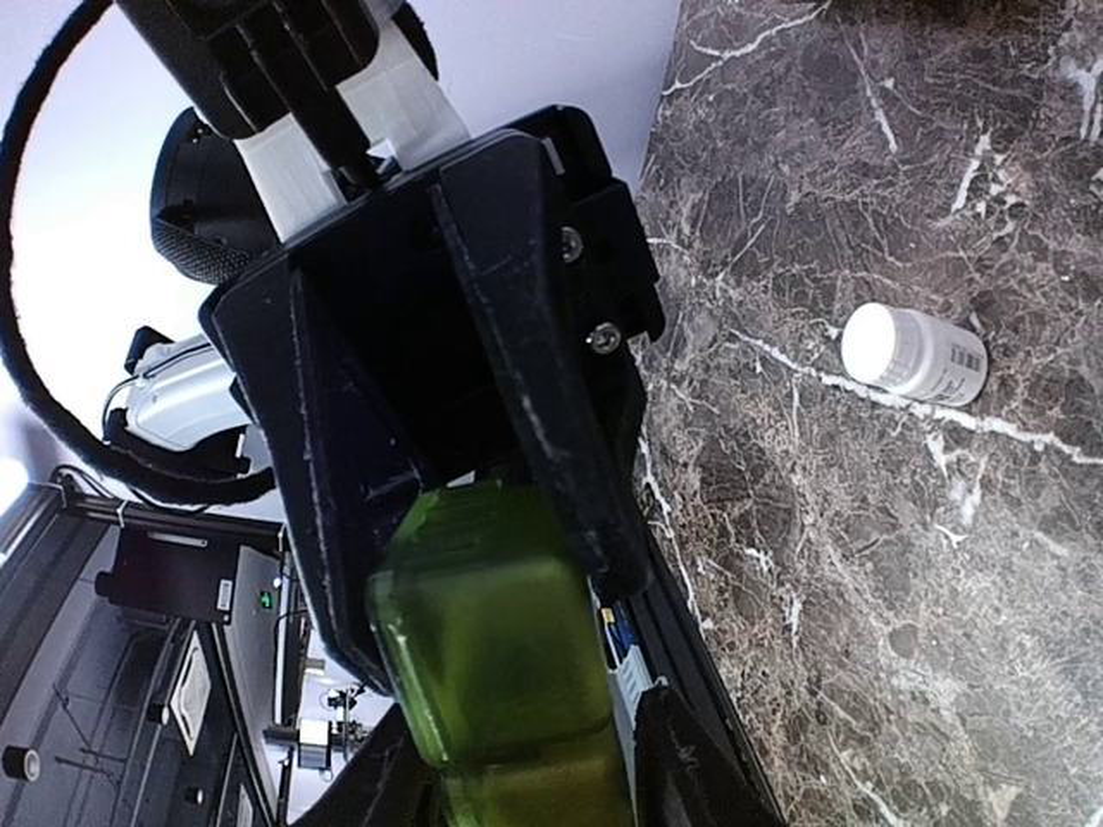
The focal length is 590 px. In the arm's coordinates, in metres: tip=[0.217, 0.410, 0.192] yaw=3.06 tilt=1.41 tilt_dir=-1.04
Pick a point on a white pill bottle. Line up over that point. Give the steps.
White pill bottle: at (914, 354)
Spot straight below the gripper: (1055, 635)
Error right in the image ≈ 0.001 m
Error up in the image ≈ 0.102 m
Image right, in the arm's axes = (cos(yaw), sin(yaw)) = (cos(3.06), sin(3.06)) = (-0.997, 0.082)
Image up, in the arm's axes = (-sin(yaw), cos(yaw)) = (-0.082, -0.997)
Move = error right × image right + error up × image up = 0.001 × (-0.997, 0.082) + 0.102 × (-0.082, -0.997) = (-0.009, -0.102) m
Target = tip + move = (0.217, 0.410) + (-0.009, -0.102) = (0.208, 0.308) m
Length of the move = √((-0.009)² + (-0.102)²) = 0.102 m
Lined up to begin with (within 0.02 m)? 0.102 ≥ 0.02, so no
